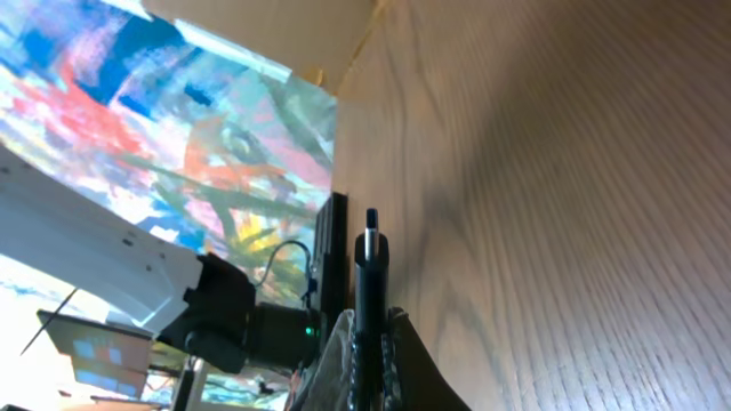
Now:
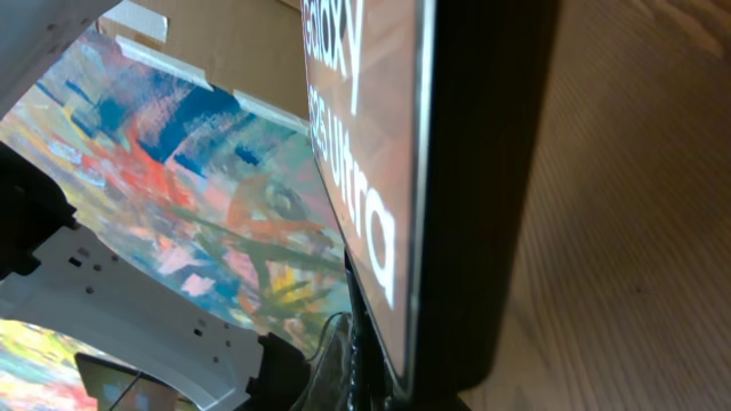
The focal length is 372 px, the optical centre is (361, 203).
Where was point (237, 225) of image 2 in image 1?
[195, 172]
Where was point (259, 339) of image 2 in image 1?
[198, 257]
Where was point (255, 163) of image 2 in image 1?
[207, 104]
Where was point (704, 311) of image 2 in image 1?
[609, 175]
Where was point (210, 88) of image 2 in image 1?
[149, 17]
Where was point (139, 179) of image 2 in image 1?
[83, 125]
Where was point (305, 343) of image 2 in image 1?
[276, 290]
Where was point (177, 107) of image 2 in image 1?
[114, 41]
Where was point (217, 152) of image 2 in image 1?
[165, 92]
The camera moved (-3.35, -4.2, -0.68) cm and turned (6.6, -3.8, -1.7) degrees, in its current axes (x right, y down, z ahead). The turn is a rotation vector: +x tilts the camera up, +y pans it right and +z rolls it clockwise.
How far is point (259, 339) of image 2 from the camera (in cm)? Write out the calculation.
Same point in image 1: (198, 257)
Lens distortion: small
Corrected for the turn = (198, 257) rotated by (-6.6, 3.8, 1.7) degrees = (221, 295)
Disparity in y = 295 - 339 = -44 px
Pixels from centre = 295 - 203 = 92 px
Depth = (focal length * move down - pixels from centre * move ahead) / disparity = (372 * (-4.2) - 92 * (-0.68)) / (-44) = (-1562.4 - (-62.56)) / (-44) = -1499.84 / (-44) = 34.1 cm
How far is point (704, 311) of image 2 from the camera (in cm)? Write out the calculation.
Same point in image 1: (609, 175)
Lens distortion: small
Corrected for the turn = (609, 175) rotated by (-6.6, 3.8, 1.7) degrees = (646, 226)
Disparity in y = 226 - 311 = -85 px
Pixels from centre = 226 - 203 = 23 px
Depth = (focal length * move down - pixels from centre * move ahead) / disparity = (372 * (-4.2) - 23 * (-0.68)) / (-85) = (-1562.4 - (-15.64)) / (-85) = -1546.76 / (-85) = 18.2 cm
